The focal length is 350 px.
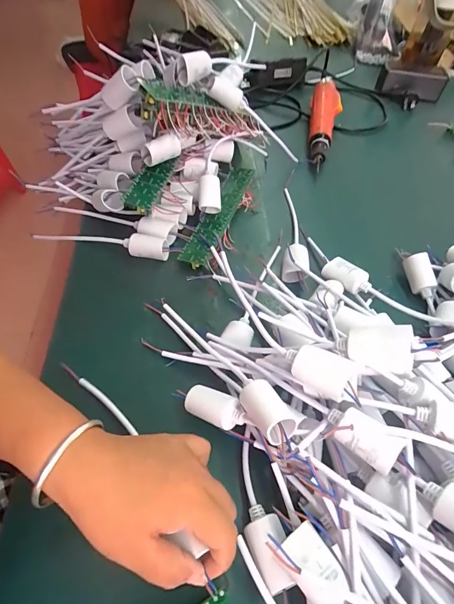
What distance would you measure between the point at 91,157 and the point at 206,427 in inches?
17.43

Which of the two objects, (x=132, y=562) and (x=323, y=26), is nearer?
(x=132, y=562)

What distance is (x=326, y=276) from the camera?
395mm

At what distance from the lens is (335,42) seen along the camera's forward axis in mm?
877

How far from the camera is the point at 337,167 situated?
667mm

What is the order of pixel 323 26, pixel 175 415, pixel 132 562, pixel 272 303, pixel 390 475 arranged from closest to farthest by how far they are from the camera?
1. pixel 132 562
2. pixel 390 475
3. pixel 175 415
4. pixel 272 303
5. pixel 323 26

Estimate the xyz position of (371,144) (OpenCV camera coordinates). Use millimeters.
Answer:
(268, -293, 646)

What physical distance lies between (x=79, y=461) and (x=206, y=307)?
21.2 cm

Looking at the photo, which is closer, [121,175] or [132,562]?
[132,562]

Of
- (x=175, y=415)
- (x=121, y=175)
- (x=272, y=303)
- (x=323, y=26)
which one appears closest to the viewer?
(x=175, y=415)

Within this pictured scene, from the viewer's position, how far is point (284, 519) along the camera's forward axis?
243 millimetres

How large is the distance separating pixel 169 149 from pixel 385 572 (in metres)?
0.449

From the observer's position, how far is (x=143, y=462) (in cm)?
23.3

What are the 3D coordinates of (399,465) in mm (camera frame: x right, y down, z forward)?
(126, 120, 254)

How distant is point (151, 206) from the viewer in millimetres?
425

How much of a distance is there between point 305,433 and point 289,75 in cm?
73.7

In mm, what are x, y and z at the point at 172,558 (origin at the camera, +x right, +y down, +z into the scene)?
(-34, 159, 214)

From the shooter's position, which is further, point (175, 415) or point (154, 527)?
point (175, 415)

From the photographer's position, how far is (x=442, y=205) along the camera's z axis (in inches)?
26.05

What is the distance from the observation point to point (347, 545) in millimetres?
221

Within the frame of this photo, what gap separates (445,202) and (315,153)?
0.293 meters

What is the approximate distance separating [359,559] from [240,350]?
17.6 centimetres

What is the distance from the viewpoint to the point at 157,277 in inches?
16.58
